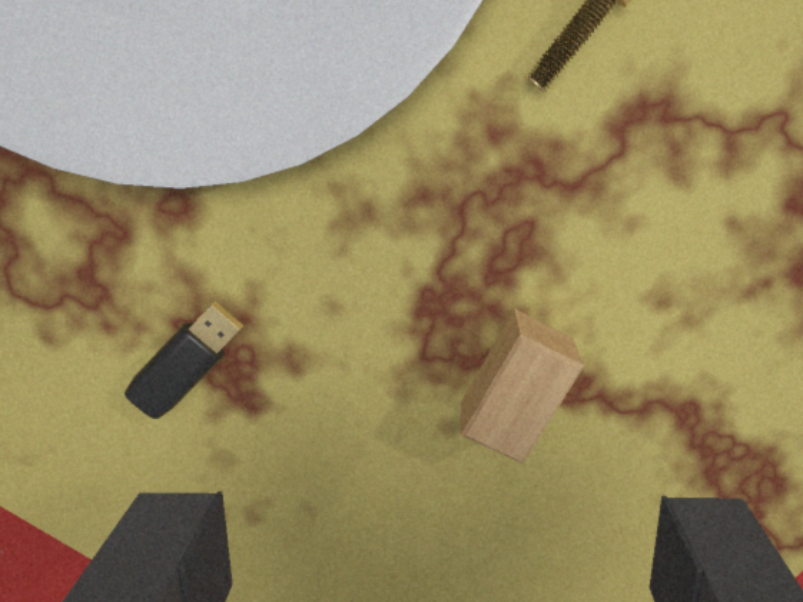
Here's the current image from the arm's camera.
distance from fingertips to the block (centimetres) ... 10.3
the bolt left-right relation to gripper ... right
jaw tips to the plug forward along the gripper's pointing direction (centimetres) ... 11.8
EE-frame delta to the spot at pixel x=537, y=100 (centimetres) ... right 2.8, then up 6.5, then forward 12.7
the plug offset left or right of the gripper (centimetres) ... left 8.6
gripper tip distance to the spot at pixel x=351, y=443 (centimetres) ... 14.0
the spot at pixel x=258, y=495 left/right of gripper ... left
